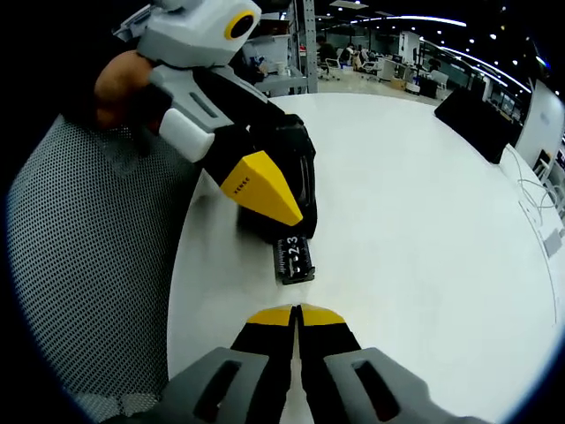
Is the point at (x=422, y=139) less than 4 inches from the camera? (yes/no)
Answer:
no
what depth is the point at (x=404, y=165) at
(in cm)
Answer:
It's 21.1 centimetres away.
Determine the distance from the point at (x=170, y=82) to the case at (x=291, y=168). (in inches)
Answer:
About 3.9 inches.
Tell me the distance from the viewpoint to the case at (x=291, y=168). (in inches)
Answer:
Around 4.7 inches.
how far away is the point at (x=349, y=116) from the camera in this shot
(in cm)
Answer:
About 30.7 centimetres from the camera.
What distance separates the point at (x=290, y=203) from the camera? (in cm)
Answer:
11.2 centimetres, roughly.
